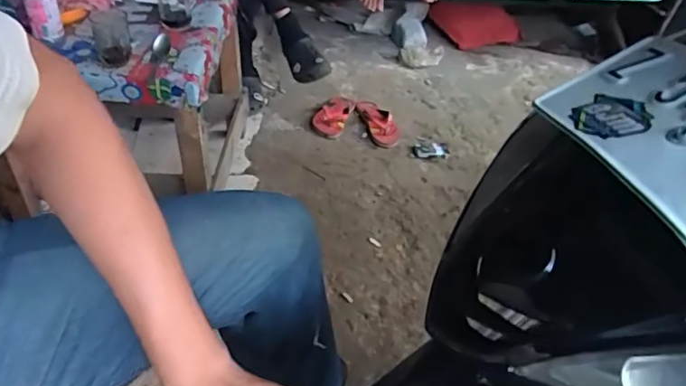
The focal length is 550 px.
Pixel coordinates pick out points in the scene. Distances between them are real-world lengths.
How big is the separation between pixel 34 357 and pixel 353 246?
101.1 centimetres

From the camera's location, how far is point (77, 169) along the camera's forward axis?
1.274 ft

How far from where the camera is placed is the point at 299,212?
0.649 m

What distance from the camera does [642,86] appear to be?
432 millimetres

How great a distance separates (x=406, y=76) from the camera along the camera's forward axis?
2.194 m

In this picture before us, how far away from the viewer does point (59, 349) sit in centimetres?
45.9

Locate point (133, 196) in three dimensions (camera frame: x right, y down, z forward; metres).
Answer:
(-0.158, 0.003, 0.404)

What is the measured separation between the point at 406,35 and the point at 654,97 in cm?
192.6

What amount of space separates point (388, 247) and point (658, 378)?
1104 millimetres

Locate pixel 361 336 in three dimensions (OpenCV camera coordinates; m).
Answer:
(0.040, 0.314, 1.212)

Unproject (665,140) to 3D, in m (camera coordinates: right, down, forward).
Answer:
(0.211, -0.035, 0.381)

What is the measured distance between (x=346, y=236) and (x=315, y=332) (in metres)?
0.665

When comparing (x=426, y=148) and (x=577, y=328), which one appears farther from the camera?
(x=426, y=148)

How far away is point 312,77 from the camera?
160.0 cm

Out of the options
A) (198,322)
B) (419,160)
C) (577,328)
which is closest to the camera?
(577,328)

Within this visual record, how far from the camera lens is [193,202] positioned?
1.900ft

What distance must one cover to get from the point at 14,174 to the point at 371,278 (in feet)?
2.791

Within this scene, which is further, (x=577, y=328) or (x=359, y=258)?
(x=359, y=258)

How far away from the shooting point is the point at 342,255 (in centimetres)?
138.0

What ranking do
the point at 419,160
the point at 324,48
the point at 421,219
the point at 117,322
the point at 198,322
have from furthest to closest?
the point at 324,48 > the point at 419,160 > the point at 421,219 > the point at 117,322 > the point at 198,322

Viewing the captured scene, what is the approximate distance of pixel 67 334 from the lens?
46.8 cm

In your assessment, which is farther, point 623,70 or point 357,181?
point 357,181

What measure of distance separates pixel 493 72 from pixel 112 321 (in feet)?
7.349
